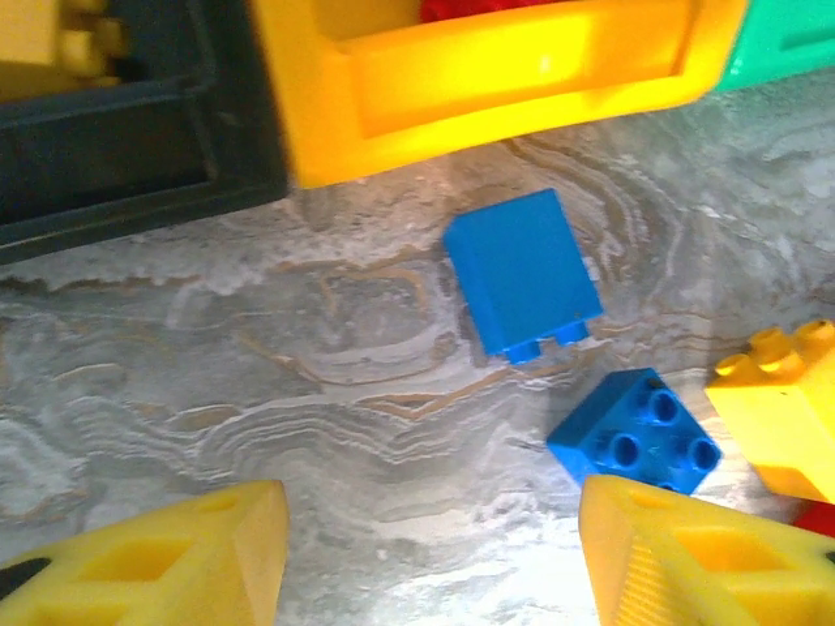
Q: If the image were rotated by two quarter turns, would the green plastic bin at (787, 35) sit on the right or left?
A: left
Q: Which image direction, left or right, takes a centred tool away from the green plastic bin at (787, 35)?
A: left
